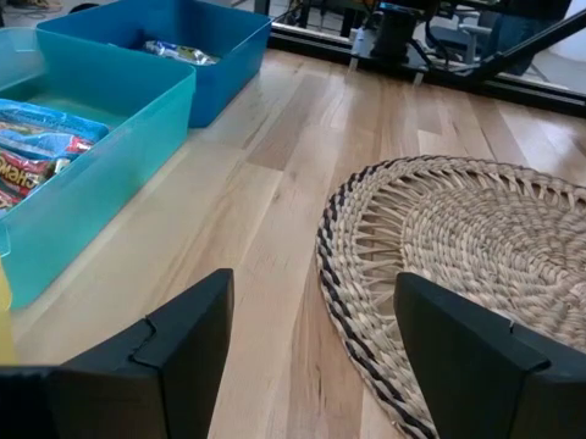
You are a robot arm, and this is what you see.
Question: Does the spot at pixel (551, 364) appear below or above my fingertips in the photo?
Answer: Below.

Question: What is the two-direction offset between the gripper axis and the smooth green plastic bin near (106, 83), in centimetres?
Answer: 18.9 cm to the left, then 5.3 cm up.

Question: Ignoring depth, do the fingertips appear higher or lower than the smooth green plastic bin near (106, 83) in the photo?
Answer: Lower.

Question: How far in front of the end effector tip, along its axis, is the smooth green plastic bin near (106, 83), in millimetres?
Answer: Around 312 mm.

